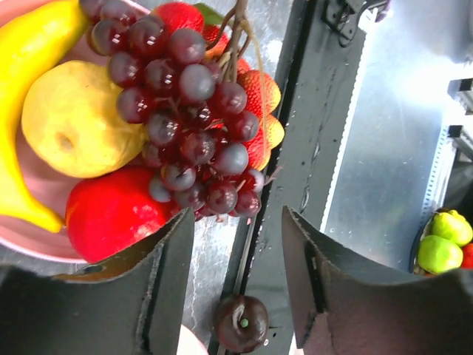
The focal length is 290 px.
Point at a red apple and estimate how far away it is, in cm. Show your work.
Location: (112, 212)
Edges: (68, 234), (148, 190)
Apparent size = sqrt((148 - 68)**2 + (234 - 190)**2) = 91 px
Actual size ~ 6.0 cm
Depth = focal length * actual size / apparent size = 290 * 6.0 / 91 = 19.1 cm
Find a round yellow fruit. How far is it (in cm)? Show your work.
Location: (72, 126)
Edges: (48, 71), (107, 172)
Apparent size = sqrt((107 - 48)**2 + (172 - 71)**2) = 117 px
Actual size ~ 6.9 cm
Depth = focal length * actual size / apparent size = 290 * 6.9 / 117 = 17.1 cm
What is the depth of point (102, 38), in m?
0.161
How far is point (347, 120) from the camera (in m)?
0.434
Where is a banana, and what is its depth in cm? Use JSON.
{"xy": [37, 38], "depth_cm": 17.4}
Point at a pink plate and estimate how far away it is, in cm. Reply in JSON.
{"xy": [48, 185], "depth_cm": 21.4}
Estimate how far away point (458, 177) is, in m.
0.760
